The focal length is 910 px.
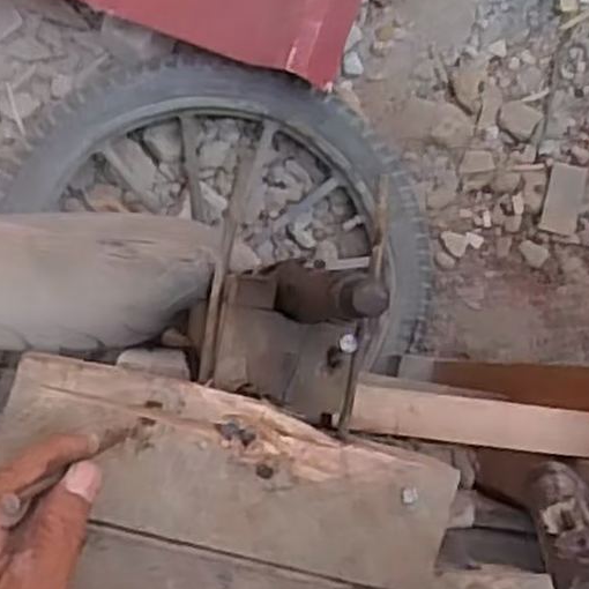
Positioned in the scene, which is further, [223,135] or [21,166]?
[223,135]

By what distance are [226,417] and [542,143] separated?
89.6 cm

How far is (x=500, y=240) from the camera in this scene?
1.226 meters

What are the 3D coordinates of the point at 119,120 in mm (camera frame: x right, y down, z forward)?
(-211, -210, 1093)

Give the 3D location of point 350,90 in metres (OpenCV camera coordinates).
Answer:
(0.075, -0.273, 1.211)

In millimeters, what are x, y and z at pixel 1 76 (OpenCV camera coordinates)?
(-376, -280, 1165)

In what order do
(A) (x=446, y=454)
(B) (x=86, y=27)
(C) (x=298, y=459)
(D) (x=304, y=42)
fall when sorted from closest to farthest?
(C) (x=298, y=459)
(A) (x=446, y=454)
(D) (x=304, y=42)
(B) (x=86, y=27)

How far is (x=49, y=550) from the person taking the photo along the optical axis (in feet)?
1.205

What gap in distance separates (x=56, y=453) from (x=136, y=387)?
7.3 centimetres

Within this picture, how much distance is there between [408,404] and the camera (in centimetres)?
57.7

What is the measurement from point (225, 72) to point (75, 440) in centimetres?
78.1

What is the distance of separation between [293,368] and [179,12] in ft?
2.277

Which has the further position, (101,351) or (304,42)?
(304,42)

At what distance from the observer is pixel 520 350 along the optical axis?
123.3 centimetres

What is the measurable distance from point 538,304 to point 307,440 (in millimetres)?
833

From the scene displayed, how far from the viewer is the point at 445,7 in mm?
1239

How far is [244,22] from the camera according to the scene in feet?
3.413

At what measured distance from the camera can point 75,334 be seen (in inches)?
22.37

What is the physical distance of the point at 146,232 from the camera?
101.7cm

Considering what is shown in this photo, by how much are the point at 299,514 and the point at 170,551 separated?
6.7 centimetres

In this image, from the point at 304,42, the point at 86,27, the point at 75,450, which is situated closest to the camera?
the point at 75,450

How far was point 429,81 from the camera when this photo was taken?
1.228 m
